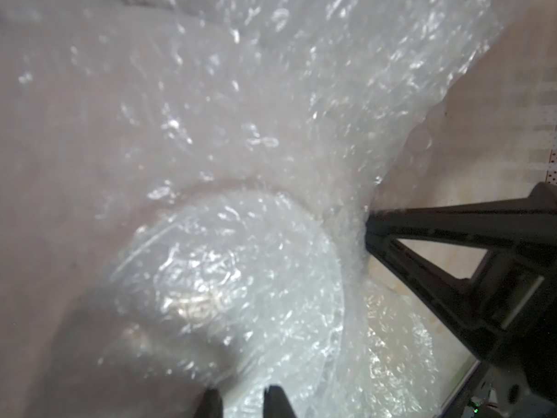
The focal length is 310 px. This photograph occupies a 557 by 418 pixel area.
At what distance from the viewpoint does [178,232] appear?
0.074m

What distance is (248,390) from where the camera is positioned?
0.109 meters

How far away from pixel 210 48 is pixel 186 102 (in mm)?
15

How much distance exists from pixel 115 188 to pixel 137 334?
0.120 feet

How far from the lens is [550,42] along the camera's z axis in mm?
363

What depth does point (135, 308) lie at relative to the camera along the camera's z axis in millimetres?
73

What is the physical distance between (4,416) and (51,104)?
0.065 m

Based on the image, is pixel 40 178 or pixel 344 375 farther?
pixel 344 375

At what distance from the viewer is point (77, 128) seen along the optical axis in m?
0.064

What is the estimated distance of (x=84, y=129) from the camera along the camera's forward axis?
6.5 cm

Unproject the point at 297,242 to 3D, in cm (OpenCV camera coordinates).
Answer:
(0.6, 1.1, 10.7)

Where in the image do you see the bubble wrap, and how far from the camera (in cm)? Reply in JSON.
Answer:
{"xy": [223, 100], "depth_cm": 8.5}

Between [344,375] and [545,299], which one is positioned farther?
[344,375]

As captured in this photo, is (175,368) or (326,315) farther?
(326,315)

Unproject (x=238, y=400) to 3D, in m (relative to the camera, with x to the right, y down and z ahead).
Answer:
(-0.015, 0.064, 0.106)

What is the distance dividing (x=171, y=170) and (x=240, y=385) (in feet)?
0.246

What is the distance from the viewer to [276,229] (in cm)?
9.8

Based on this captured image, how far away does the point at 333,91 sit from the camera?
0.112 metres
